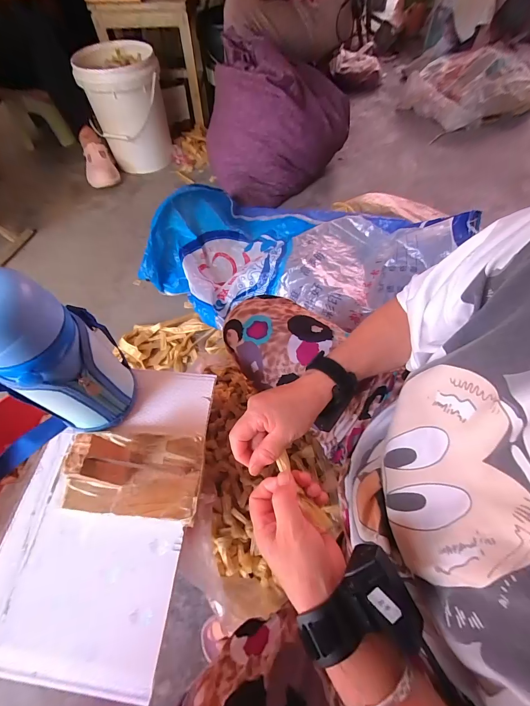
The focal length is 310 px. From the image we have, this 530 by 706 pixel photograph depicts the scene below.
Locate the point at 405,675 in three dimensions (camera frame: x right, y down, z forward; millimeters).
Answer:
(104, 240, 236)

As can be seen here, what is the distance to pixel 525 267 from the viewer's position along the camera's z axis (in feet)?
0.773

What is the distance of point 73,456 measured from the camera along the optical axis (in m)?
0.282

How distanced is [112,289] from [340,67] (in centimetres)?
164.1

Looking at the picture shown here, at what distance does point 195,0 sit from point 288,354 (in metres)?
1.612

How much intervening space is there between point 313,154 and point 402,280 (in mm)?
748

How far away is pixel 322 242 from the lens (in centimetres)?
82.3

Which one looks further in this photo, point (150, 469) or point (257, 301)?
point (257, 301)

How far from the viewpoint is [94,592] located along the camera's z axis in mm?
304

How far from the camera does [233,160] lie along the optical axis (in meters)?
1.096

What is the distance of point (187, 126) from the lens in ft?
4.437

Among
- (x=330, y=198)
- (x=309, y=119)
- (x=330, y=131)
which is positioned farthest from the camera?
(x=330, y=198)

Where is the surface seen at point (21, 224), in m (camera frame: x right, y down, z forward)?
(-0.961, -0.509, 1.218)

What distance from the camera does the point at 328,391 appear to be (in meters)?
0.349

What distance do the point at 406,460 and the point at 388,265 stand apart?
0.510 metres

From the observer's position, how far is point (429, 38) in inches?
69.08

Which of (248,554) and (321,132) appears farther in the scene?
(321,132)

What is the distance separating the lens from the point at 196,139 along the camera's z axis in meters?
1.324

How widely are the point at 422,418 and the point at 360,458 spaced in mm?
114

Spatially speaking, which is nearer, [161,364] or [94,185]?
[161,364]

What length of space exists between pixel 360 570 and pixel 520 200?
1.470 meters

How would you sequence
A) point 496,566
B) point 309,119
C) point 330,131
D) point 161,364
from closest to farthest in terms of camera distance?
point 496,566, point 161,364, point 309,119, point 330,131

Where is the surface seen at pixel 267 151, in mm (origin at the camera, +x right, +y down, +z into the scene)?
(6, -697, 1082)
